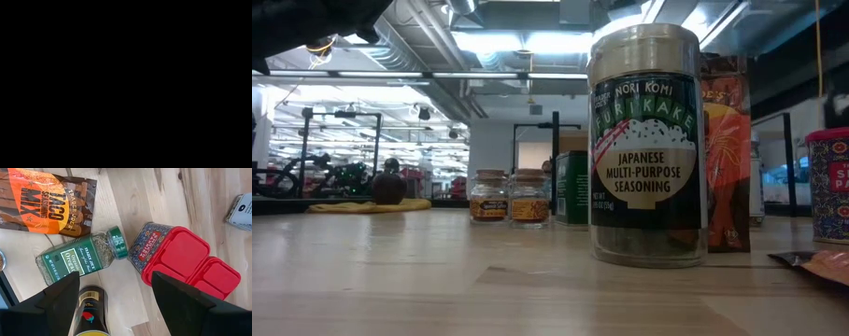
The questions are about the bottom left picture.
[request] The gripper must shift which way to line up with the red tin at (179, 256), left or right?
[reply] Right
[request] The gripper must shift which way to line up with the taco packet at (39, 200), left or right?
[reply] Left
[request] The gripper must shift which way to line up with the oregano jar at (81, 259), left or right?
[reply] Left
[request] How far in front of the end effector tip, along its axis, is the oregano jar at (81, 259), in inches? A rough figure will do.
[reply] Around 3 in
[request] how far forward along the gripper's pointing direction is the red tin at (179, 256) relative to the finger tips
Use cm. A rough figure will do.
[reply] Around 4 cm
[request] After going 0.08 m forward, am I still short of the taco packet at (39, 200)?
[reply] Yes
